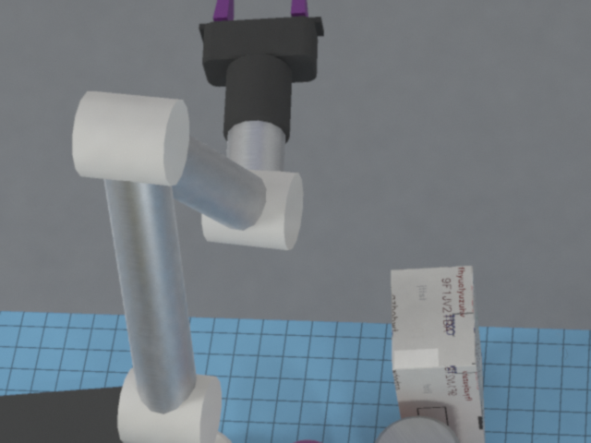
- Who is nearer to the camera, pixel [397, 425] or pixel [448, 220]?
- Pixel [397, 425]
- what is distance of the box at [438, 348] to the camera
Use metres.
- 1.69 metres
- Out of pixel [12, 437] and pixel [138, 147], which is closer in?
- Pixel [138, 147]
